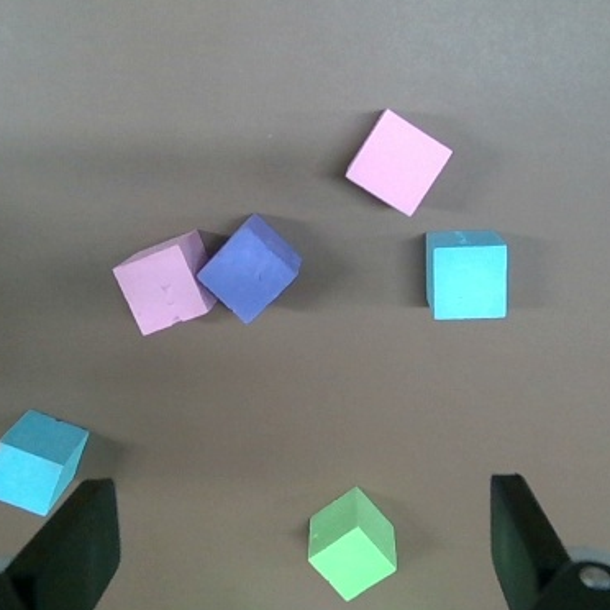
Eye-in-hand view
If the green cube seen at [350, 533] were packed so it is in the same image column as the light blue cube seen at [36, 459], would that mean pushing it left? -> yes
Sliding the green cube seen at [350, 533] away from the light blue cube seen at [36, 459]? Push it right or left, as the camera sees it? -> right
